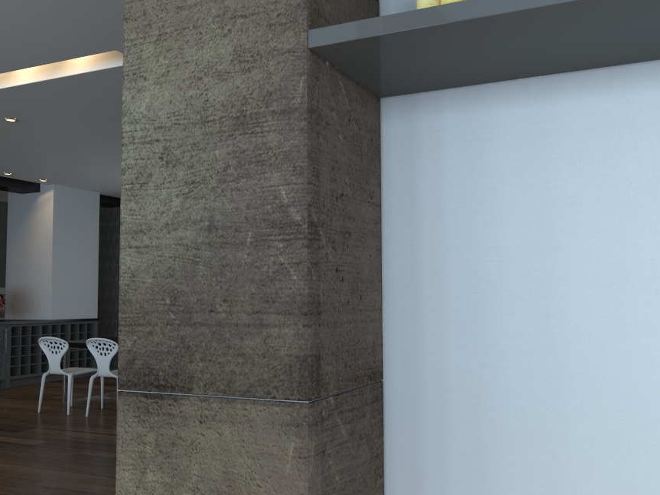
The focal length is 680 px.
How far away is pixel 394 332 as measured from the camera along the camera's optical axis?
1.75m

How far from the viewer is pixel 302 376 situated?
140 centimetres

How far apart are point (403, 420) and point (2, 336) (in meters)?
9.35

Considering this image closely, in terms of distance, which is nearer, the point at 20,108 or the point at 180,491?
the point at 180,491

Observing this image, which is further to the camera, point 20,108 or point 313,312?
point 20,108

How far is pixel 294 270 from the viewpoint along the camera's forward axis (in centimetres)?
142

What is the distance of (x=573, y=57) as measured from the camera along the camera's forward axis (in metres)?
1.50

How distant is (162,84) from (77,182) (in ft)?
31.2

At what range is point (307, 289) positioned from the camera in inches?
55.5

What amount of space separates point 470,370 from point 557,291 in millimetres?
286

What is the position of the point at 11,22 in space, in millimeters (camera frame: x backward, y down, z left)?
(-4464, -1441, 2036)

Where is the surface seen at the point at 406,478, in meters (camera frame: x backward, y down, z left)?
(-1.71, 0.58, -0.19)

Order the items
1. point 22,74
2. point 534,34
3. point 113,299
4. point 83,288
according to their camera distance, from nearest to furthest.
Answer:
point 534,34
point 22,74
point 83,288
point 113,299

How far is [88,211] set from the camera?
11162 mm

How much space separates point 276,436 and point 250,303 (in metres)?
0.28

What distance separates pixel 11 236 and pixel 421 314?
1056 cm

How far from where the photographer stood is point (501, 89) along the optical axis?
166cm

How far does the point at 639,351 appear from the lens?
1487 mm

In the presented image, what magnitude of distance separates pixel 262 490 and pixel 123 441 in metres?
0.38

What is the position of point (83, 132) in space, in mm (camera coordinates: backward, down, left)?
(-7324, -1220, 2600)

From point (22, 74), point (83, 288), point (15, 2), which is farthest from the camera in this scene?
point (83, 288)

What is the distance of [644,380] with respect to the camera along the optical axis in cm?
148

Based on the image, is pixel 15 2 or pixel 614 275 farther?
pixel 15 2
